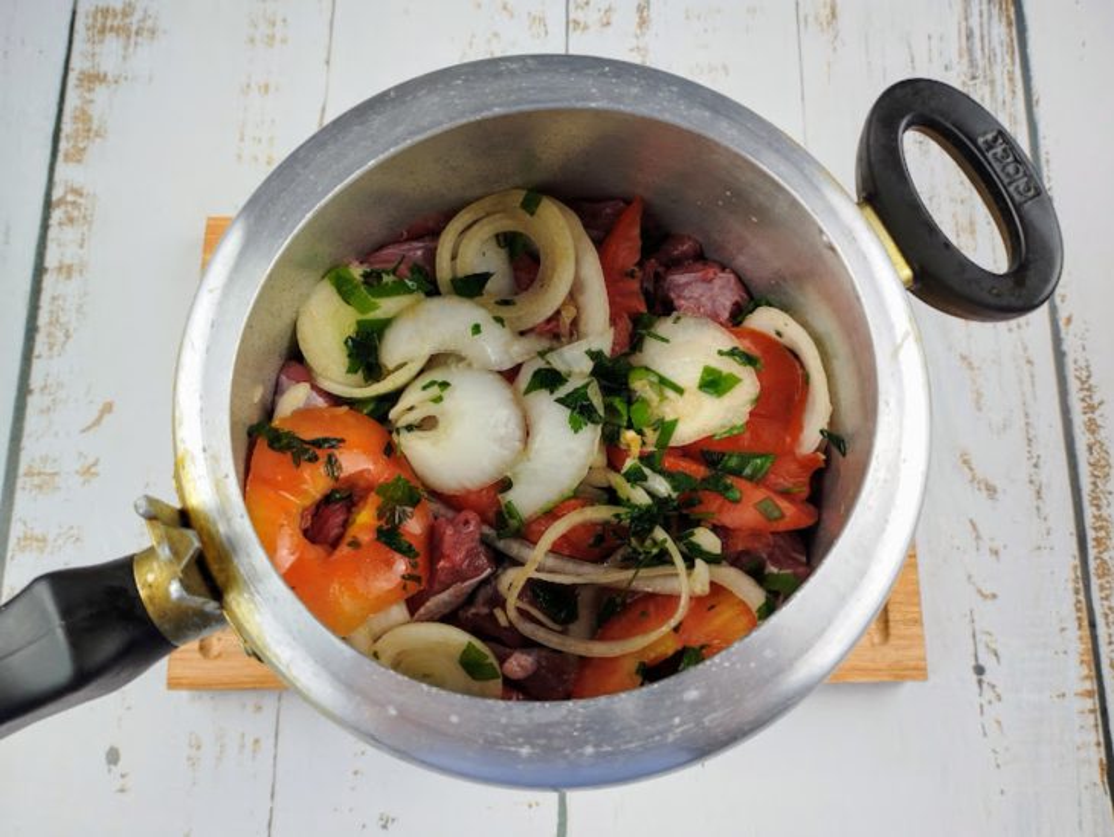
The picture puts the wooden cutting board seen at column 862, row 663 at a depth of 25.8 inches.
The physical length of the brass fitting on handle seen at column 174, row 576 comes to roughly 1.8 inches.
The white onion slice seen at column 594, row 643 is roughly 2.3 inches across.
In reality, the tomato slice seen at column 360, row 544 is 2.8 inches wide.
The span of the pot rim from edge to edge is 9.0 inches.
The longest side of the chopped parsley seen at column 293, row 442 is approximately 1.2 inches.
